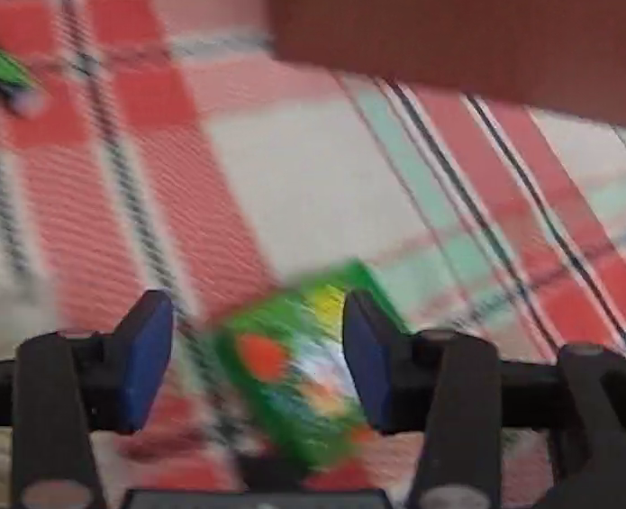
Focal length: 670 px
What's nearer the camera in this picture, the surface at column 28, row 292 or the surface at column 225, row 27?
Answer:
the surface at column 28, row 292
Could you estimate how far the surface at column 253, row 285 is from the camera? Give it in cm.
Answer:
around 25.2 cm
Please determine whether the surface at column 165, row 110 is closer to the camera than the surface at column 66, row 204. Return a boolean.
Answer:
false
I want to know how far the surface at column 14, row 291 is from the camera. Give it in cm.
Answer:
around 21.2 cm
